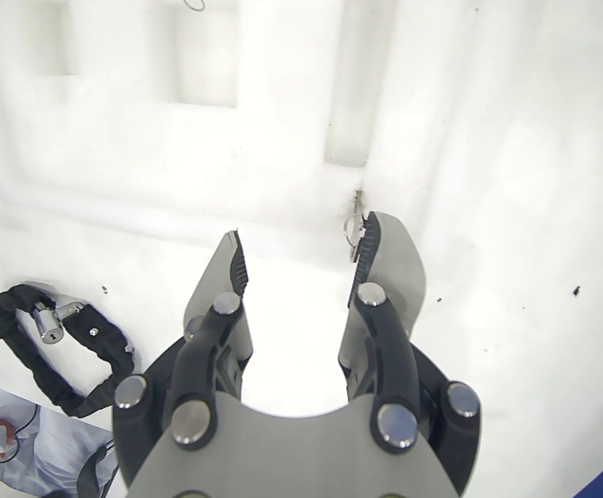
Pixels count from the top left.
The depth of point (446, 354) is 23 centimetres.
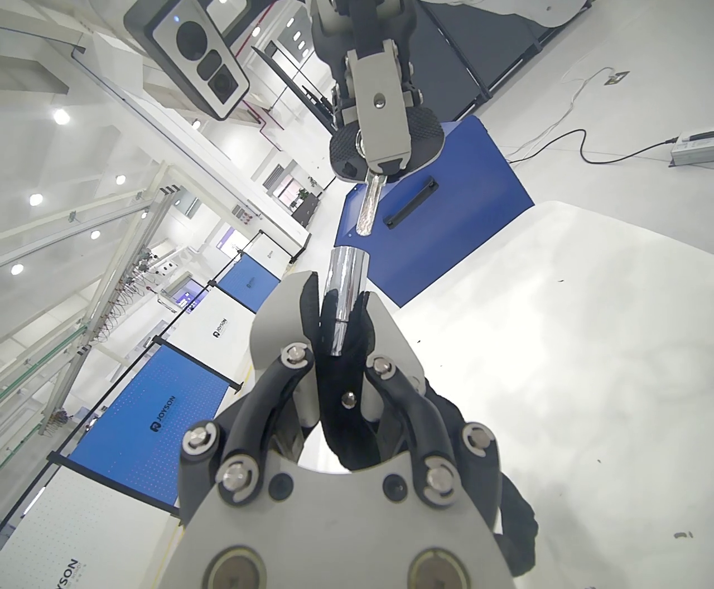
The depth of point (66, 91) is 350 centimetres.
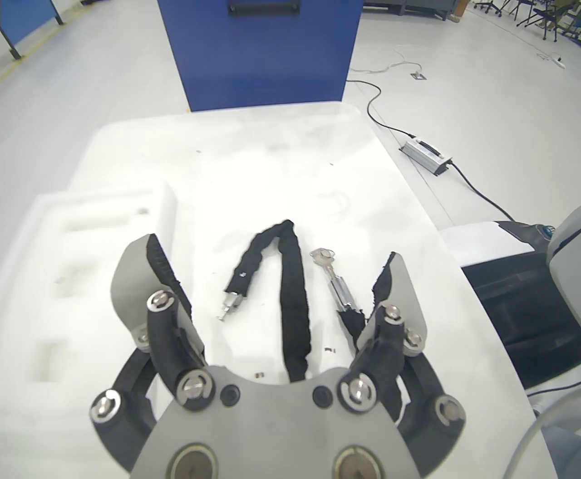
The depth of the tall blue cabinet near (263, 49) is 45 centimetres.
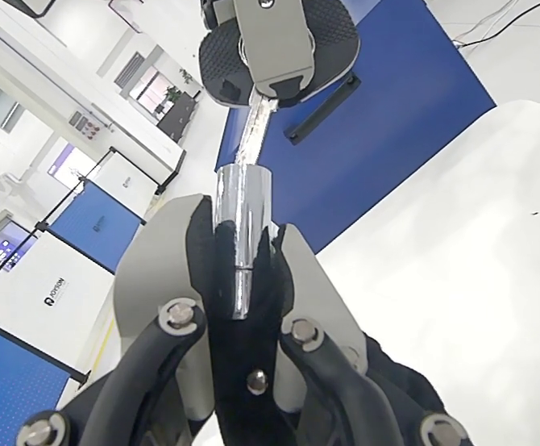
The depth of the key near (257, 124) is 14 centimetres.
